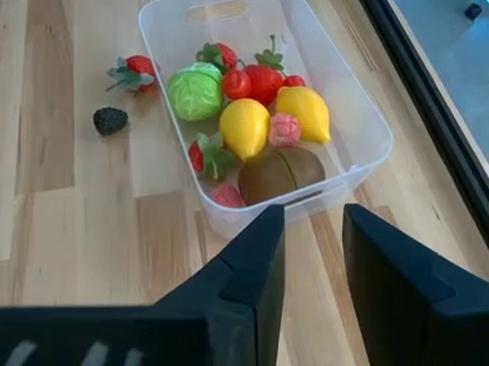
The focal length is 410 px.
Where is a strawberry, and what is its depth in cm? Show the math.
Position in the image: (216, 54)
Endpoints: (202, 48), (236, 65)
Size in pixels = √((236 - 202)² + (65 - 48)²) = 38 px
True size ≈ 3.4 cm
Depth = focal length · true size / size in pixels = 410 · 3.4 / 38 = 36.7 cm
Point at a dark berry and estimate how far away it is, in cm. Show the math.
Position in the image: (110, 118)
Endpoints: (95, 127), (124, 112)
Size in pixels = √((124 - 95)² + (127 - 112)²) = 33 px
True size ≈ 2.6 cm
Depth = focal length · true size / size in pixels = 410 · 2.6 / 33 = 32.3 cm
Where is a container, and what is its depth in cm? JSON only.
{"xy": [232, 16], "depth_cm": 38.9}
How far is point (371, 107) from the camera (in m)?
0.317
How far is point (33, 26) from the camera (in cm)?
39.7
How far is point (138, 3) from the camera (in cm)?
43.2
